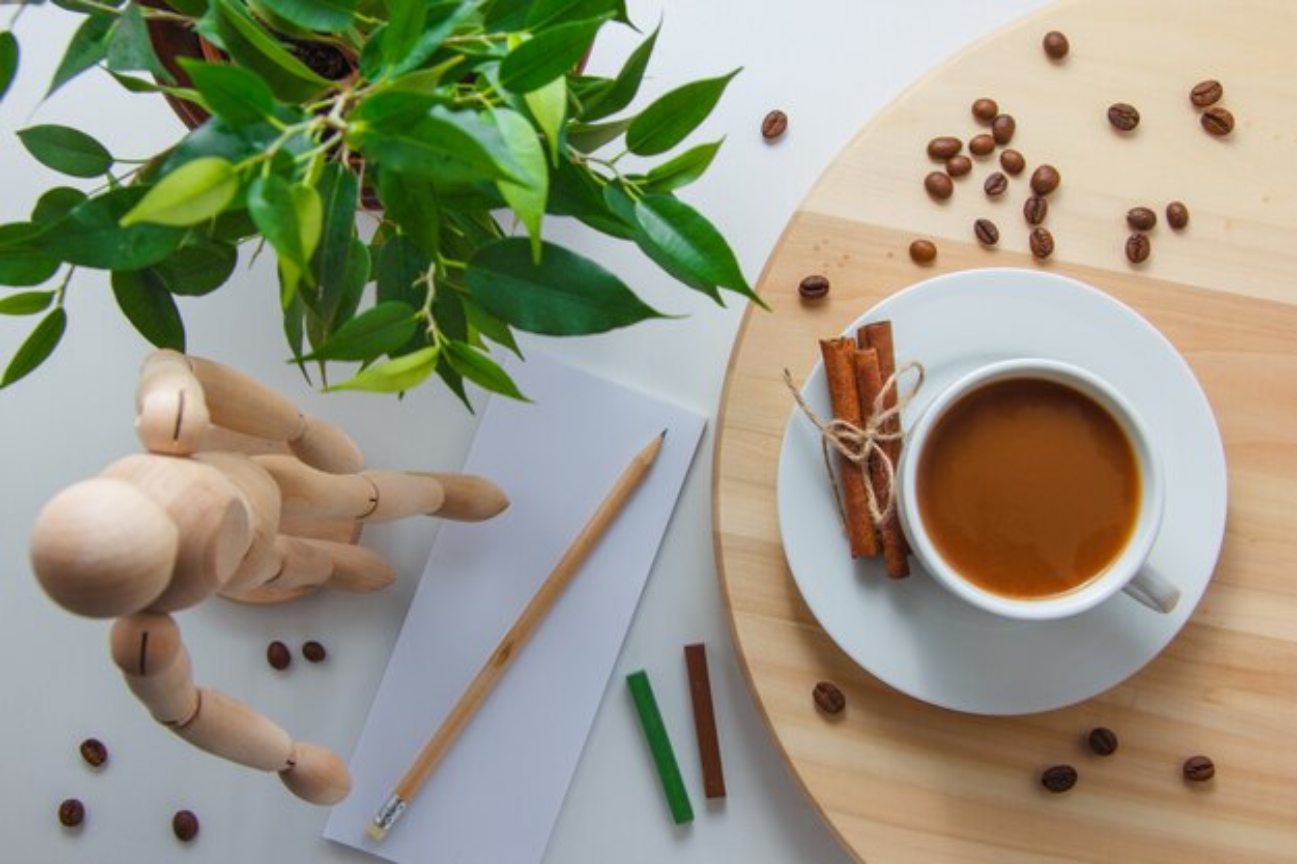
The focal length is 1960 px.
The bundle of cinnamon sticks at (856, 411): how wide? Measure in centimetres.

roughly 2.0 centimetres

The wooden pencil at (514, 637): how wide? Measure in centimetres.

roughly 0.8 centimetres

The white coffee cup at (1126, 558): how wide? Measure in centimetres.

roughly 7.9 centimetres

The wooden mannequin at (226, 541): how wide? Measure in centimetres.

roughly 9.1 centimetres

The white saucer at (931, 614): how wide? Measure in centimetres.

roughly 14.9 centimetres

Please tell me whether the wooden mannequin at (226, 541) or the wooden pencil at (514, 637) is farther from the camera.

the wooden pencil

